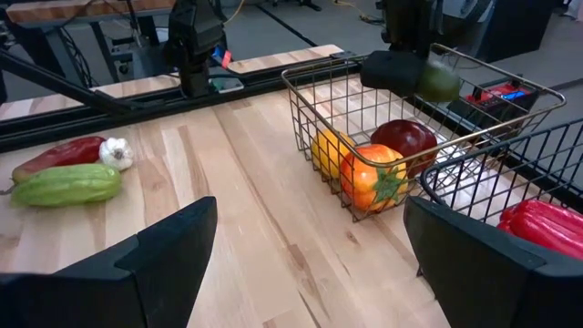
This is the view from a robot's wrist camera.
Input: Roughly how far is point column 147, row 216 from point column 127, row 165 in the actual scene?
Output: Around 10.0 centimetres
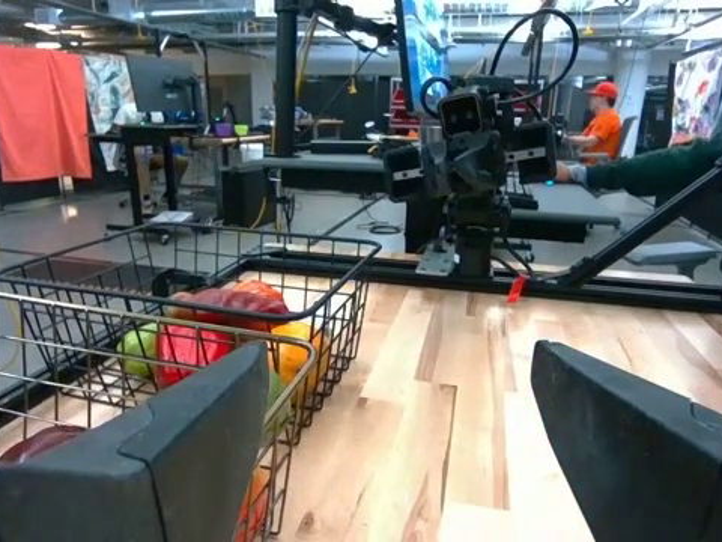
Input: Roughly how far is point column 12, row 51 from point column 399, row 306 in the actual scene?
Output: Around 574.3 centimetres
